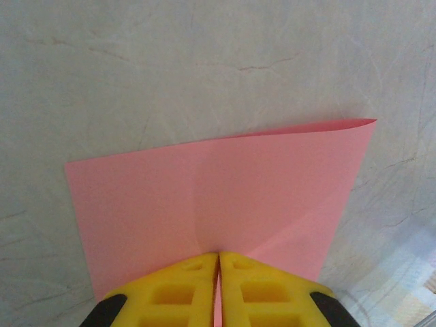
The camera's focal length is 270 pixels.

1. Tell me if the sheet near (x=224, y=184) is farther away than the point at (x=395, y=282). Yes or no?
no
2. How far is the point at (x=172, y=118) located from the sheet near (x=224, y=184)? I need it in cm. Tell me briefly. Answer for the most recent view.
Best guess: 2.6 cm.
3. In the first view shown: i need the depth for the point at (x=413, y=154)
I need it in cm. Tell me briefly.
Maybe 13.4 cm.
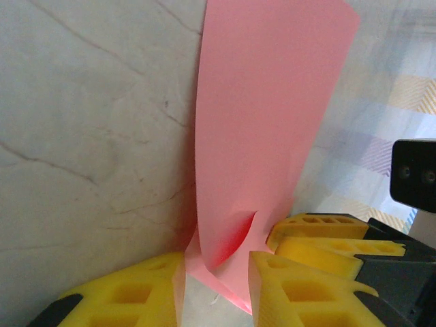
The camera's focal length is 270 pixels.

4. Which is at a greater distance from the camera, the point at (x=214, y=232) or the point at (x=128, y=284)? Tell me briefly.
The point at (x=214, y=232), I'd say.
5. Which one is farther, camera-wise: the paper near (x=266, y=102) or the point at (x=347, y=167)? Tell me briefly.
Farther: the point at (x=347, y=167)
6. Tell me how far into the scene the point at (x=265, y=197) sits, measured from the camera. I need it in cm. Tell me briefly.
Looks like 13.7 cm.
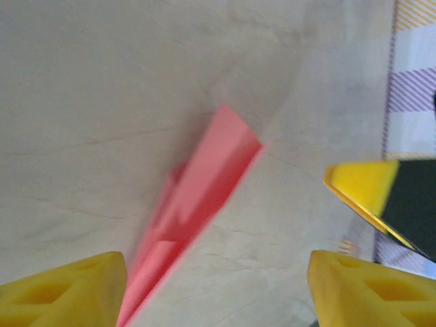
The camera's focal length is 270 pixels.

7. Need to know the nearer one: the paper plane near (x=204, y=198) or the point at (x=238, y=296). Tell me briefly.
The paper plane near (x=204, y=198) is closer.
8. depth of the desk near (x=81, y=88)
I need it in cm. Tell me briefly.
I'd estimate 14.7 cm.
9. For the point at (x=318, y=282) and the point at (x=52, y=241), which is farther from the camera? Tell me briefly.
Farther: the point at (x=52, y=241)
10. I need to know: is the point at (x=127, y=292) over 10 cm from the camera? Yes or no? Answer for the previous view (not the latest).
no
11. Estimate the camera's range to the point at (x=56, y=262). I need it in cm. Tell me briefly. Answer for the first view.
It's 6.3 cm away.
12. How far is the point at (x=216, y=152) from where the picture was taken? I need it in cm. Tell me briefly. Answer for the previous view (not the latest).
The point at (x=216, y=152) sits about 9.3 cm away.
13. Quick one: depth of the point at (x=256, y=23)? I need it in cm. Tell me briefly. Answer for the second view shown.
Roughly 8.4 cm from the viewpoint.
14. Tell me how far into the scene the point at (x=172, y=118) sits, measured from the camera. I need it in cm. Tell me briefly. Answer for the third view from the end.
I'd say 6.1 cm.
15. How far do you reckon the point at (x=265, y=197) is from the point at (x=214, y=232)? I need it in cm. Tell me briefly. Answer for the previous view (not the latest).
My estimate is 3.9 cm.
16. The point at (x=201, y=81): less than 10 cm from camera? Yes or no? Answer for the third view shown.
no
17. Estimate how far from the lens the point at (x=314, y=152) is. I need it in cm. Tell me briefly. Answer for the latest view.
The point at (x=314, y=152) sits about 34.1 cm away.
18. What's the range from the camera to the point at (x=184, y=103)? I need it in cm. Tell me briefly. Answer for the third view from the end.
6.1 cm.
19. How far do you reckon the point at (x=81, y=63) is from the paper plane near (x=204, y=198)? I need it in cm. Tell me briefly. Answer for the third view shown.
That's roughly 12.6 cm.
